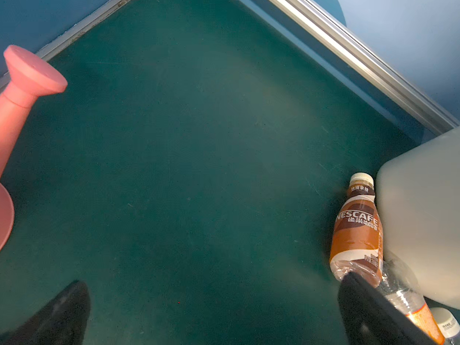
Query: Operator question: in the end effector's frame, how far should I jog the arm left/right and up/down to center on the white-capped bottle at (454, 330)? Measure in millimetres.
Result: 324 millimetres right and 265 millimetres down
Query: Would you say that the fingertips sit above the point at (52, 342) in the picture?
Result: yes
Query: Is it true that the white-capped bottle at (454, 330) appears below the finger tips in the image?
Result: yes
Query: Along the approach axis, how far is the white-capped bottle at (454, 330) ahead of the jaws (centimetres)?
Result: 11.7 centimetres
